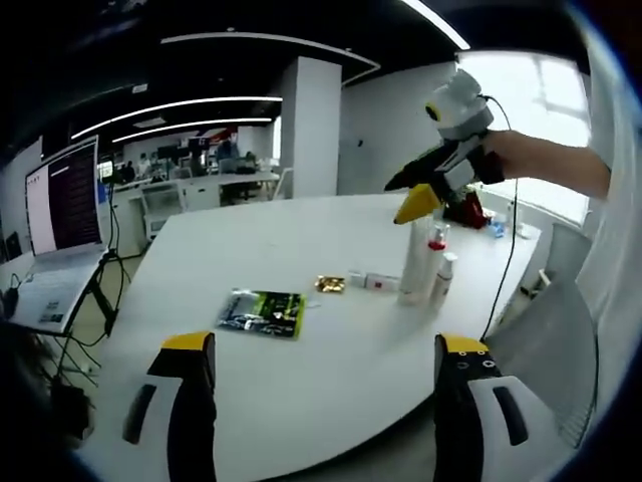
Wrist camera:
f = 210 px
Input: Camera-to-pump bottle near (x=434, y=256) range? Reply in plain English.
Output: Its depth is about 38 cm.
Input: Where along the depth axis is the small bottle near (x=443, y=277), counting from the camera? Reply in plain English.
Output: Roughly 34 cm.
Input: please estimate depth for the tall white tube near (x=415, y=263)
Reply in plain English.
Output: It's about 37 cm away.
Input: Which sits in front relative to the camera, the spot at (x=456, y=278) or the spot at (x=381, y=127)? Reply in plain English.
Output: That's the spot at (x=456, y=278).
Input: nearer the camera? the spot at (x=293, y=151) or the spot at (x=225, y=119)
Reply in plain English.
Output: That would be the spot at (x=293, y=151).
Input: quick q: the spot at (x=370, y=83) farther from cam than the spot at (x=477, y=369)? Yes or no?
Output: yes
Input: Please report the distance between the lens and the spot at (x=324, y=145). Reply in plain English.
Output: Its depth is about 292 cm.
